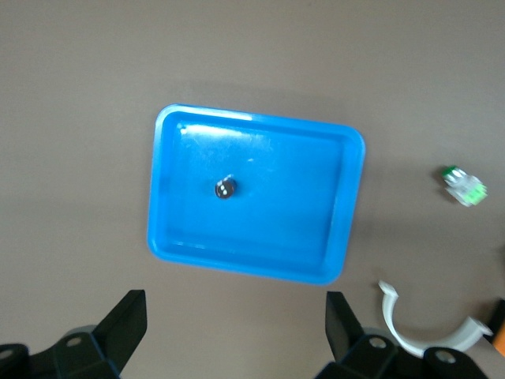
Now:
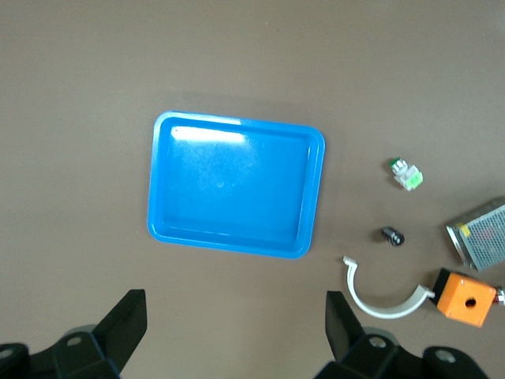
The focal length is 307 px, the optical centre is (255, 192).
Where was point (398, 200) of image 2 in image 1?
[451, 217]
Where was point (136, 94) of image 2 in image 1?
[134, 82]
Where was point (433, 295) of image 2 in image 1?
[489, 332]
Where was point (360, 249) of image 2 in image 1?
[400, 273]
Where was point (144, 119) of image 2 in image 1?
[144, 113]
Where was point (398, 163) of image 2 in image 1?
[455, 172]
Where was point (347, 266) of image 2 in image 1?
[384, 293]
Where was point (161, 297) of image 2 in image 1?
[163, 321]
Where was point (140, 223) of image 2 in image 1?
[138, 237]
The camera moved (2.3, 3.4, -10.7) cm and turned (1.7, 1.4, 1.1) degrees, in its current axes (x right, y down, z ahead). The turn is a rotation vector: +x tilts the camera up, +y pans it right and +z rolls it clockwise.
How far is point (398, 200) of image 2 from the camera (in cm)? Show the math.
Match in image 1: (451, 217)
Lens distortion: small
Corrected for the turn = (451, 217) rotated by (-1.7, -1.4, -1.1) degrees = (442, 222)
Shift in x = 442 - 398 = 44 px
Pixels from centre = 442 - 255 = 187 px
Depth = (focal length * move right - pixels from centre * move ahead) / shift = (307 * 2.3 - 187 * (-10.7)) / 44 = (706.1 - (-2000.9)) / 44 = 2707 / 44 = 61.5 cm
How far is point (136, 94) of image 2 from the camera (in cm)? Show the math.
Match in image 1: (134, 82)
Lens distortion: small
Corrected for the turn = (134, 82) rotated by (-1.7, -1.4, -1.1) degrees = (125, 94)
Shift in x = 125 - 136 = -11 px
Pixels from centre = 125 - 255 = -130 px
Depth = (focal length * move right - pixels from centre * move ahead) / shift = (307 * 2.3 - (-130) * (-10.7)) / (-11) = (706.1 - 1391) / (-11) = -684.9 / (-11) = 62.3 cm
